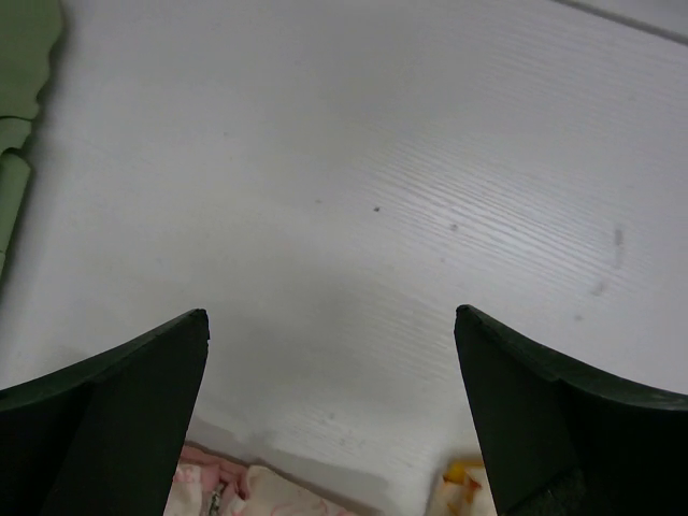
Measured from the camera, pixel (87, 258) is 29.1 cm away.
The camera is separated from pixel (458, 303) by 26.3 cm.
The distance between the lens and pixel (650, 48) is 24.5 cm.
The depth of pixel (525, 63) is 25.3 cm.
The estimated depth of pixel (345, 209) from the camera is 26.9 cm.
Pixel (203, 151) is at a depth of 27.8 cm.
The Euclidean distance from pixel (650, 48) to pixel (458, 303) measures 18.6 cm.
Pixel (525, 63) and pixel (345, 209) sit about 13.9 cm from each other.
